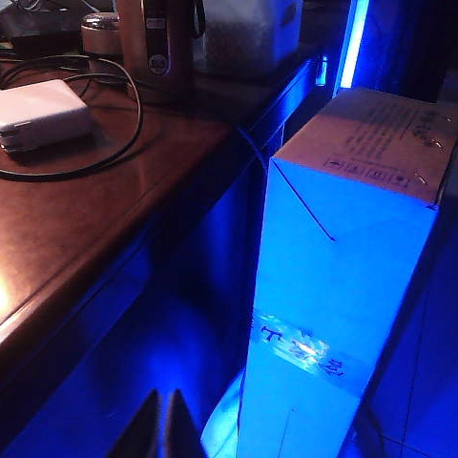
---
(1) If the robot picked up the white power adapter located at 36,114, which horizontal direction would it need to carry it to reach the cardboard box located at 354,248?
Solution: right
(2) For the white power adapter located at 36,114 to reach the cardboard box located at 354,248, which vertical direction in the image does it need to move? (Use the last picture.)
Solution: down
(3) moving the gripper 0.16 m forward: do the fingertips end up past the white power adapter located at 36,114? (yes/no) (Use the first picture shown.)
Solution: no
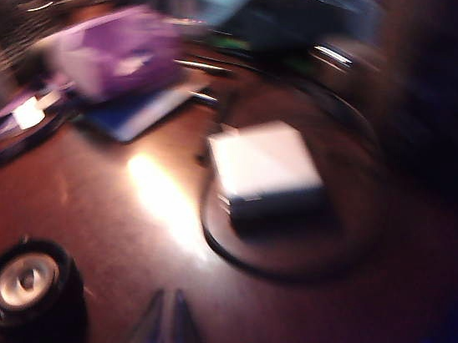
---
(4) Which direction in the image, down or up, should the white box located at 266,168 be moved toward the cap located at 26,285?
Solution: down
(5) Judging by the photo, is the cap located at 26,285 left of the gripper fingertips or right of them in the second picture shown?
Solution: left
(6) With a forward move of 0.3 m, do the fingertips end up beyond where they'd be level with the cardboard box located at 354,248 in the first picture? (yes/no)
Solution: yes
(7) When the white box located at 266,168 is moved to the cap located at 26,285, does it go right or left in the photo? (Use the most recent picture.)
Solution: left
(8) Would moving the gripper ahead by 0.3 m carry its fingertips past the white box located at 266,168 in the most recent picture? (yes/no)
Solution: yes
